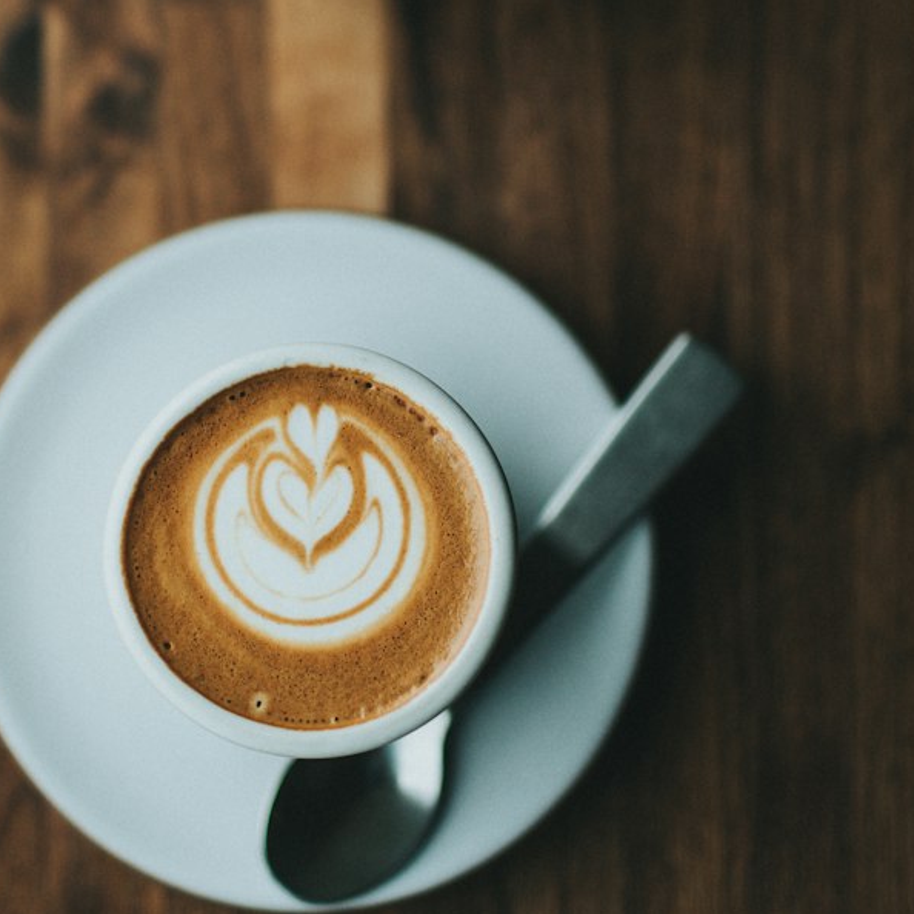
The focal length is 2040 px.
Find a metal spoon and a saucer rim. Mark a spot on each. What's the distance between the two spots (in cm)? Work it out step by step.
Metal spoon: at (556, 554), depth ≈ 38.4 cm
Saucer rim: at (176, 722), depth ≈ 38.8 cm
Difference in the image plane ≈ 7.9 cm
Depth difference = 38.8 - 38.4 = 0.4 cm
Distance = √(difference in the image plane² + depth difference²) = √(7.9² + 0.4²) = 7.9 cm
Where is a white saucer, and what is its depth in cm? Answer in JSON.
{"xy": [74, 476], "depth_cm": 39.3}
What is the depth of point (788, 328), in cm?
43.2
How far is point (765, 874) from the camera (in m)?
0.423
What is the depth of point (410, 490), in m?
0.367
